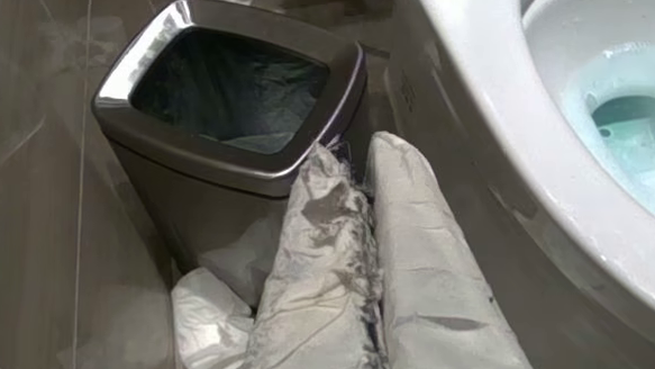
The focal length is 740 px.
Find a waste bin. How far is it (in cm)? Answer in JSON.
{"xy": [232, 88], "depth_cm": 75.2}
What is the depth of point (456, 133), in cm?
50.5
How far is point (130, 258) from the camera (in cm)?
70.5
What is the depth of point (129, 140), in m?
0.637
